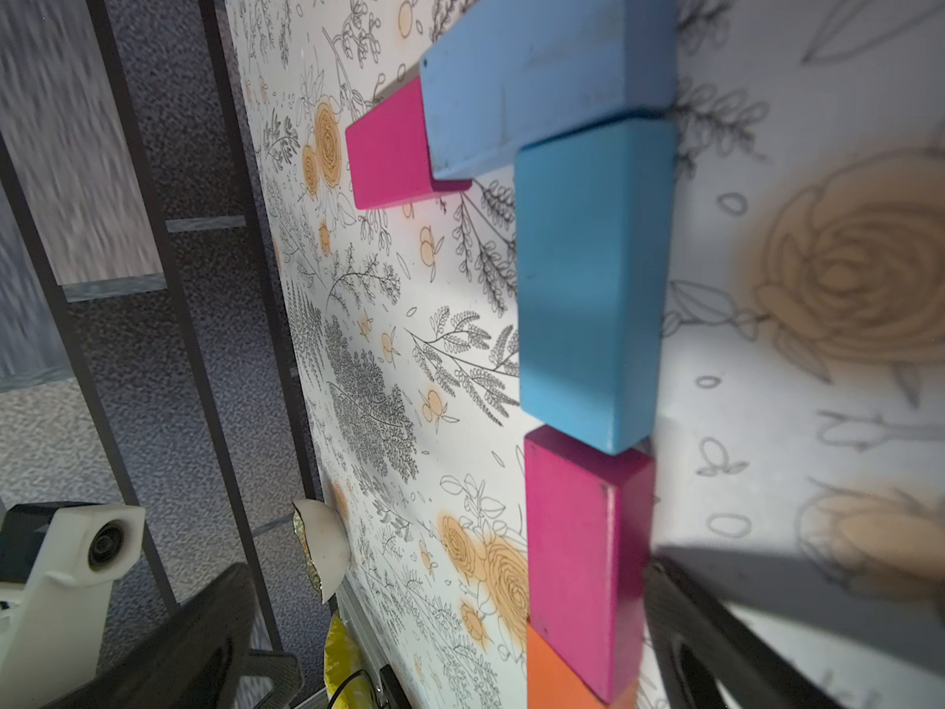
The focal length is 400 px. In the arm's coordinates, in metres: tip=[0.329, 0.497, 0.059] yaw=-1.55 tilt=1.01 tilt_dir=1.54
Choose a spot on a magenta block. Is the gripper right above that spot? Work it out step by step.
Magenta block: pixel (587, 488)
Going straight down, the gripper lands at: (542, 528)
Error right in the picture ≈ 0.011 m
Error up in the picture ≈ 0.022 m
Picture right, in the arm's axes = (cos(yaw), sin(yaw)) = (cos(-1.55), sin(-1.55)) = (0.021, -1.000)
Picture up, in the arm's axes = (-sin(yaw), cos(yaw)) = (1.000, 0.021)
Move = error right × picture right + error up × picture up = 0.011 × (0.021, -1.000) + 0.022 × (1.000, 0.021) = (0.022, -0.011) m
Target = tip + move = (0.329, 0.497) + (0.022, -0.011) = (0.351, 0.486) m
Length of the move = √(0.022² + (-0.011)²) = 0.025 m
Lined up (within 0.02 m)? 0.025 ≥ 0.02, so no
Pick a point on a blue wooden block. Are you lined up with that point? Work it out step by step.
Blue wooden block: pixel (595, 178)
Going straight down, the gripper lands at: (542, 528)
Error right in the picture ≈ 0.002 m
Error up in the picture ≈ 0.083 m
Picture right, in the arm's axes = (cos(yaw), sin(yaw)) = (cos(-1.55), sin(-1.55)) = (0.021, -1.000)
Picture up, in the arm's axes = (-sin(yaw), cos(yaw)) = (1.000, 0.021)
Move = error right × picture right + error up × picture up = 0.002 × (0.021, -1.000) + 0.083 × (1.000, 0.021) = (0.083, 0.000) m
Target = tip + move = (0.329, 0.497) + (0.083, 0.000) = (0.412, 0.497) m
Length of the move = √(0.083² + 0.000²) = 0.083 m
Lined up (within 0.02 m)? 0.083 ≥ 0.02, so no
